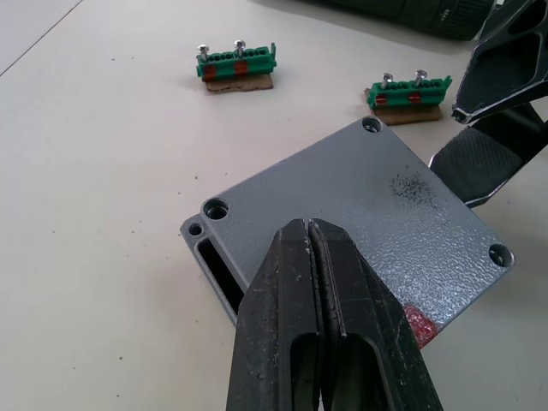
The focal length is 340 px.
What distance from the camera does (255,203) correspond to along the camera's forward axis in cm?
11.0

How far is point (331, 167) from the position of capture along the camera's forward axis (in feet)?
0.392

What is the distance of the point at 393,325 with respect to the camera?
62 mm

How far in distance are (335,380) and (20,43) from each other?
0.260 meters

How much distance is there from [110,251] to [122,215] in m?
0.018

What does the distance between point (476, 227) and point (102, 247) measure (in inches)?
5.82

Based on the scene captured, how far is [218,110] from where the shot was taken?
0.194 m

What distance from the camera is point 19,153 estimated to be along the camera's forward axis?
0.168 meters

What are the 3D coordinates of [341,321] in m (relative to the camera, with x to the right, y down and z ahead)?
(0.012, 0.021, 0.060)

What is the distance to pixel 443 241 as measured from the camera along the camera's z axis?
0.352 feet

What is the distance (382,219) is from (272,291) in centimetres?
5.7

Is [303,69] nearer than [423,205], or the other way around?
[423,205]

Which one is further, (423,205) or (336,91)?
(336,91)

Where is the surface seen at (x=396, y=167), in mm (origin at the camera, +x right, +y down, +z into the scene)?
(43, -13, 120)

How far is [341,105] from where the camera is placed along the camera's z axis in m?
0.203

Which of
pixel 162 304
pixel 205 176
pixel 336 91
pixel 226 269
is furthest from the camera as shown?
pixel 336 91

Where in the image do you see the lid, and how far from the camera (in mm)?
(367, 215), 111 mm

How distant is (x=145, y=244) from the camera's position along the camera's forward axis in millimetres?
150
